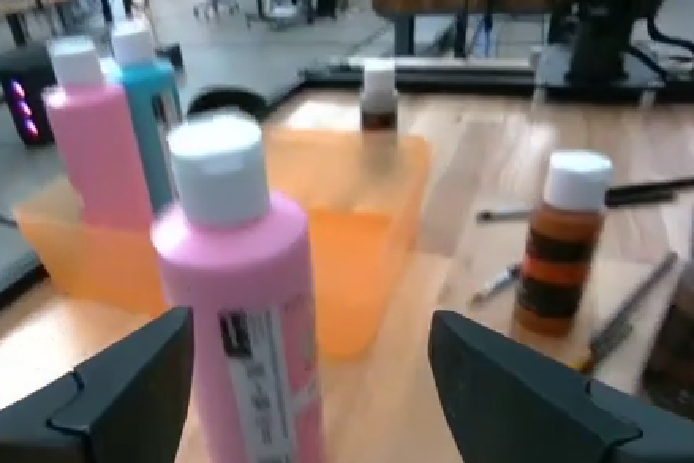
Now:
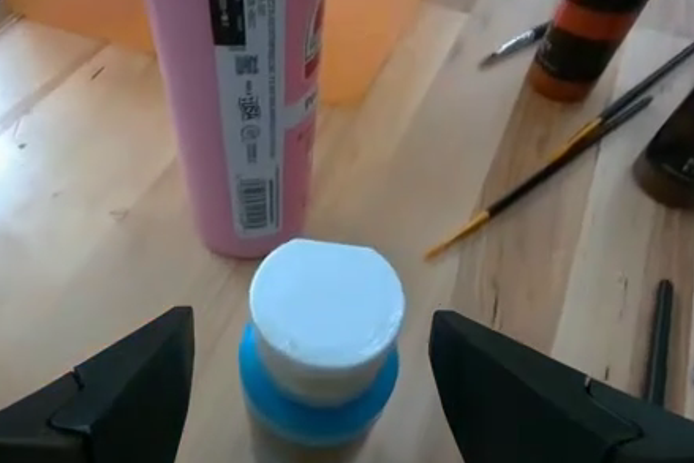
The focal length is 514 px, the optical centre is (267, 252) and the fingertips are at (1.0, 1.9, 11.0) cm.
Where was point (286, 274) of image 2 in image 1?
out of view
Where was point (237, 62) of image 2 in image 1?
[247, 369]
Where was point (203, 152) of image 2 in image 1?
[224, 439]
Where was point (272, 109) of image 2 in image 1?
[280, 400]
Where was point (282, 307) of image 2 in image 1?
out of view
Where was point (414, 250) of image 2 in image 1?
out of view
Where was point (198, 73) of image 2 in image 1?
[215, 378]
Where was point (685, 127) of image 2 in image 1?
[665, 359]
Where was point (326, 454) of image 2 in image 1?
out of view
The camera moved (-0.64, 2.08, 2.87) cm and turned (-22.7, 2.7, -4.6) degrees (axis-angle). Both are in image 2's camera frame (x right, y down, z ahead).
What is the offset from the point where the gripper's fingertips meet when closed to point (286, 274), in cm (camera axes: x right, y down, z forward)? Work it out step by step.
Match in image 1: out of view, so can't triangulate
Depth by eye ~ 9.8 cm
Right of the camera = (x - centre x) * depth / focal length = (286 - 267) * 9.8 / 514 = 0.4 cm
Down from the camera = (y - centre y) * depth / focal length = (274 - 252) * 9.8 / 514 = 0.4 cm
From the fingertips = (right, down, depth) - fingertips = (0.4, 0.4, 9.8) - (1.0, 1.9, 11.0) = (-0.6, -1.5, -1.2) cm
Would closing now pinch that exact spot? maybe
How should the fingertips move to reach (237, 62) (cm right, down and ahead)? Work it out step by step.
Match in image 1: (247, 369)
Lens distortion: small
Without the rotation = (247, 369) rotated by (22.7, -2.7, 4.6) degrees = (222, 160)
Shift in y = 160 - 62 = 98 px
Pixels from centre = 160 - 252 = -92 px
Depth = (focal length * move down - pixels from centre * move ahead) / shift = (514 * 2.08 - (-92) * 2.87) / 98 = (1069.12 - (-264.04)) / 98 = 1333.16 / 98 = 13.6 cm
Right of the camera = (x - centre x) * depth / focal length = (237 - 267) * 13.6 / 514 = -0.8 cm
Down from the camera = (y - centre y) * depth / focal length = (62 - 252) * 13.6 / 514 = -5.0 cm
From the fingertips = (right, down, depth) - fingertips = (-0.8, -5.0, 13.6) - (1.0, 1.9, 11.0) = (-1.8, -6.9, 2.6) cm
Would closing now pinch that exact spot? no
